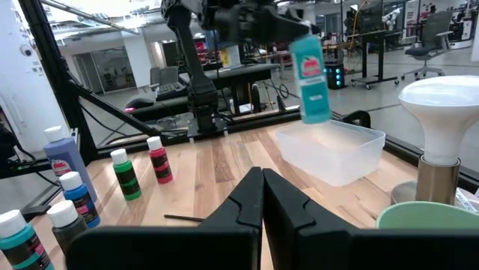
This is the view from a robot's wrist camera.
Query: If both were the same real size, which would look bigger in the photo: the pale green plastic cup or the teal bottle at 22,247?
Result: The pale green plastic cup.
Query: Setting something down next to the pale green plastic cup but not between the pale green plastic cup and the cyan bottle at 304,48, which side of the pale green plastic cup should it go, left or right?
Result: Right.
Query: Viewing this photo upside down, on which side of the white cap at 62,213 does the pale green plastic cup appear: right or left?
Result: Left.
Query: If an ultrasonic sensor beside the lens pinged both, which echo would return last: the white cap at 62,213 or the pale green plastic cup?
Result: The white cap.
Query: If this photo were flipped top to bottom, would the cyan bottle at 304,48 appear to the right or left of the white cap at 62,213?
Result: Right.
